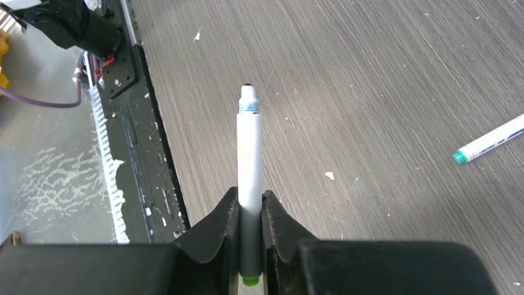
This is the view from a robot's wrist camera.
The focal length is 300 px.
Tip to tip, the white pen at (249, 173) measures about 7.7 centimeters.
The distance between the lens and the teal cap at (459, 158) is 25.1 centimeters.
